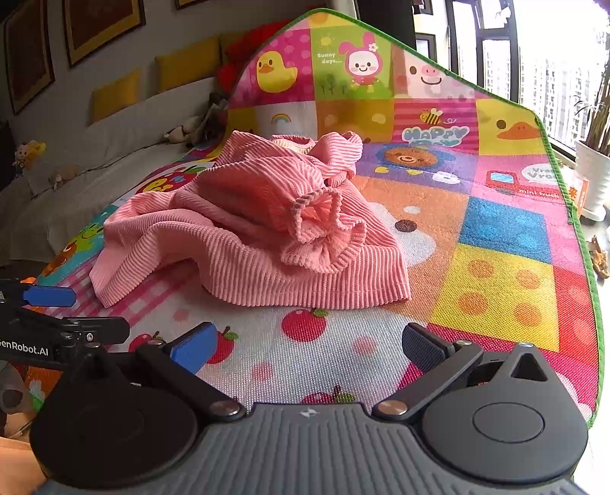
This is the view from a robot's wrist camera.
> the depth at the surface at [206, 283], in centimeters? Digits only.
19.4
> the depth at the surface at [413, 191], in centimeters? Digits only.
31.4
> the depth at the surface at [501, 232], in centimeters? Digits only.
23.0
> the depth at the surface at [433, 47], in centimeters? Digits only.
264.4
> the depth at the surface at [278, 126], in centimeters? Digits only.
68.8
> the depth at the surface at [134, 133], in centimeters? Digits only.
124.1
